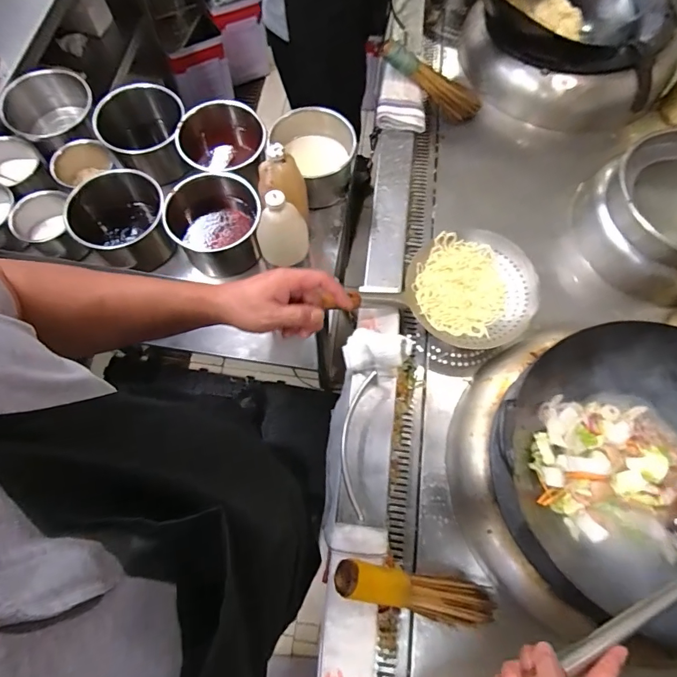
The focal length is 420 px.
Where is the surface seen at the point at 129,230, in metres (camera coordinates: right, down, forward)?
(-0.432, -0.224, 0.864)

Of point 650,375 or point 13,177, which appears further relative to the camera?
point 13,177

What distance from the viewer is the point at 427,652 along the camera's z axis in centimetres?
72.3

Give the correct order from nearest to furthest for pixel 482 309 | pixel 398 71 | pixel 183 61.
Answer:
pixel 482 309, pixel 398 71, pixel 183 61

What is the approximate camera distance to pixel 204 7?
1650 mm

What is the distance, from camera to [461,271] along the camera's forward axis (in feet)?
2.875

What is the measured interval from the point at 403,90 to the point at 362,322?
0.642 metres

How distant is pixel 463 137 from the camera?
1116 mm

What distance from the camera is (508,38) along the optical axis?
1056 mm

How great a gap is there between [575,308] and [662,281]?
17.0 centimetres

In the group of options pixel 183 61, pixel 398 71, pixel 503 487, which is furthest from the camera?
pixel 183 61

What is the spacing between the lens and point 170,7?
5.395 feet

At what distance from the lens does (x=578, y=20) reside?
1158mm

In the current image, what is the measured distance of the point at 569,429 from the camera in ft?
2.279

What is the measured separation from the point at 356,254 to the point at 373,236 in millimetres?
785

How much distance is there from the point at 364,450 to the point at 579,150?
0.961m

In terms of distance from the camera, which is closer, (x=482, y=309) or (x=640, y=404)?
(x=640, y=404)

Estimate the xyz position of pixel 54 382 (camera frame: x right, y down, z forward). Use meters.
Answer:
(-0.183, 0.028, 0.270)

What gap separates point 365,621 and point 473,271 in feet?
2.185

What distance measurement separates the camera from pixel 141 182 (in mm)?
839

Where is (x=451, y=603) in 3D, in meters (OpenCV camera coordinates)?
(0.181, 0.426, 0.672)

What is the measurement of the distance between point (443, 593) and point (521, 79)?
3.973 feet

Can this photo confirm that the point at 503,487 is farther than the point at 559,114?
No
